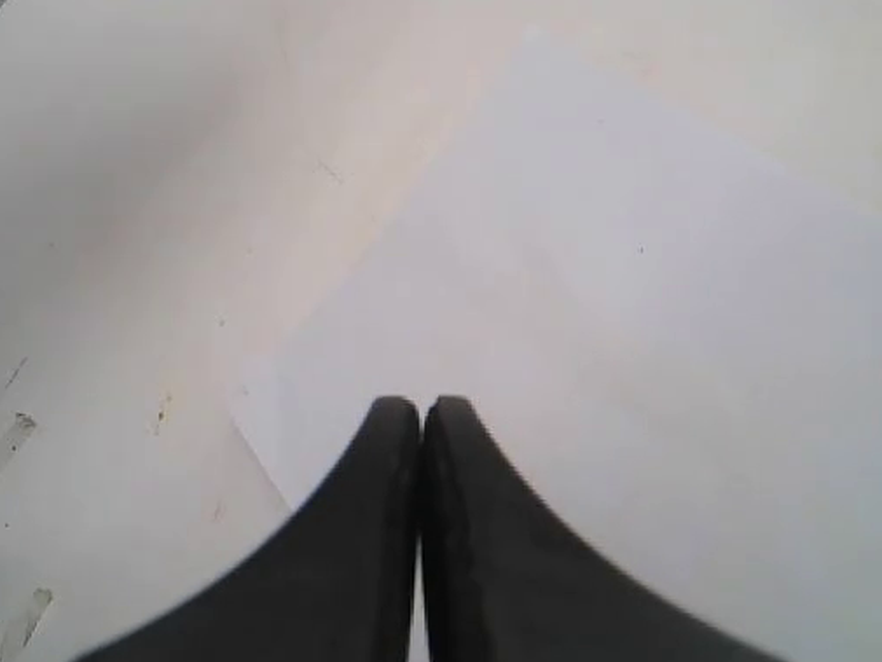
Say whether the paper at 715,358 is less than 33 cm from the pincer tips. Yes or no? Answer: Yes
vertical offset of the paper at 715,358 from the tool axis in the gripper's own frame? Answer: 6.3 cm down
